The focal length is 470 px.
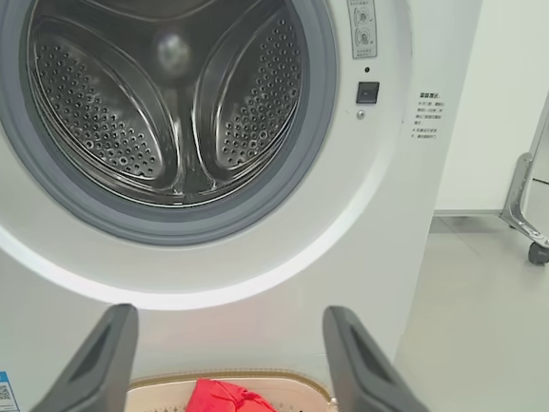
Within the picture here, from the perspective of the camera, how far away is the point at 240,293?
55.1 cm

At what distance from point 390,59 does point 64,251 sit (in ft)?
1.288

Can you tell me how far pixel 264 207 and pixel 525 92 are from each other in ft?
3.150

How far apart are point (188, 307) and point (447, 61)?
0.379 meters

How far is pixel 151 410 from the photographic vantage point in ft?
1.770

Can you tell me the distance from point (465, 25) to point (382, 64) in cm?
8.1

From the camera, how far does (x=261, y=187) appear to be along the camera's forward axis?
0.518m

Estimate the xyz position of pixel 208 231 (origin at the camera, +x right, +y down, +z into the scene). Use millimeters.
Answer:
(-75, 30, 527)

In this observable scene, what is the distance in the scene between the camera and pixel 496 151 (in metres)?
1.271

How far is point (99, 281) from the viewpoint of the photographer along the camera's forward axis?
0.511 meters

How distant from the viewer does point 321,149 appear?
1.683 feet

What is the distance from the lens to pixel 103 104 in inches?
20.70

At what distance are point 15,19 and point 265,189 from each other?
0.936 ft

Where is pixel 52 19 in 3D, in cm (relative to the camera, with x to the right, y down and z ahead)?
(-22.6, -19.0, 48.2)

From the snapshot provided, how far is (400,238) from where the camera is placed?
1.821 feet

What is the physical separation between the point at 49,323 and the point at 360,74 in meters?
0.440

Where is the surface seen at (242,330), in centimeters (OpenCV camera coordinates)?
(-4.2, 16.0, 58.0)

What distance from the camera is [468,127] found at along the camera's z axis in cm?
122.1
